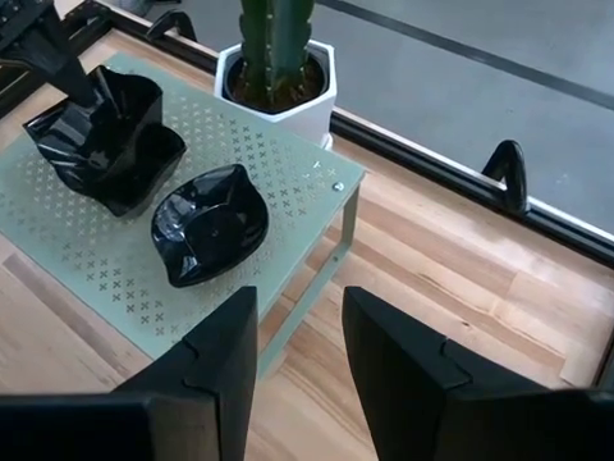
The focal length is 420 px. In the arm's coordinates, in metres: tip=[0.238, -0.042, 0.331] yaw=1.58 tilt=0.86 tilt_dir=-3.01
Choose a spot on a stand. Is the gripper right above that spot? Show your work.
Stand: pixel (42, 211)
Where the gripper would land: (328, 412)
Gap right in the picture: about -0.244 m
Gap up in the picture: about 0.157 m
Picture right, in the arm's axes = (cos(yaw), sin(yaw)) = (cos(1.58), sin(1.58)) = (-0.009, 1.000)
Picture up, in the arm's axes = (-sin(yaw), cos(yaw)) = (-1.000, -0.009)
Move = gap right * picture right + gap up * picture up = -0.244 * (-0.009, 1.000) + 0.157 * (-1.000, -0.009) = (-0.155, -0.245) m
New position = tip + move = (0.238, -0.042) + (-0.155, -0.245) = (0.083, -0.287) m
Distance to move = sqrt((-0.155)^2 + (-0.245)^2) = 0.290 m
Lined up (within 0.02 m)? 0.290 >= 0.02, so no
